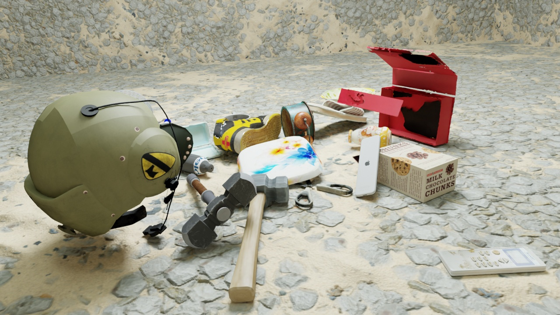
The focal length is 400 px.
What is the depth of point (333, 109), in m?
1.194
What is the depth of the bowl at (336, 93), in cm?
145.3
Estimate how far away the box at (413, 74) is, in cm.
106.1
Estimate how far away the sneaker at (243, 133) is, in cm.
112.0
